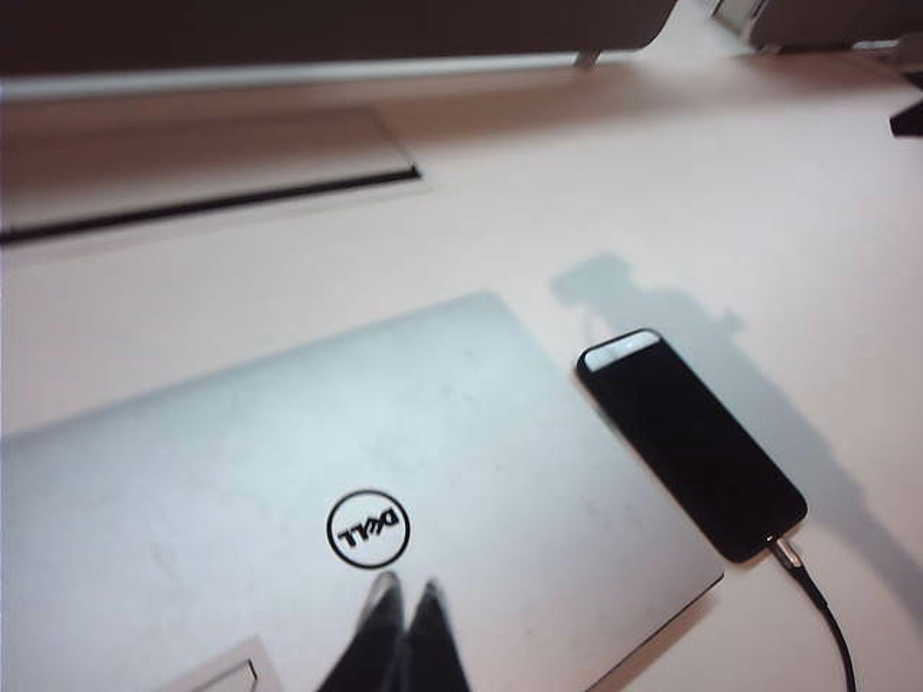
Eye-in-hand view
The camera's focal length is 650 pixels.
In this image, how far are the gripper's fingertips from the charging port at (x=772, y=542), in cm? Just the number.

36.6

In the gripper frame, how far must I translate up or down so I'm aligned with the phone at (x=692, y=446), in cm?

17.7 down

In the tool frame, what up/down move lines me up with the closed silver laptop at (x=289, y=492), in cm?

13.5 down

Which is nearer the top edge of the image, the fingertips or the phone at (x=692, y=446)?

the phone at (x=692, y=446)

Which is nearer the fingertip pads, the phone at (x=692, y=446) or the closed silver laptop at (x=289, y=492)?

closed silver laptop

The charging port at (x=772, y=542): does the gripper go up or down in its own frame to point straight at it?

down

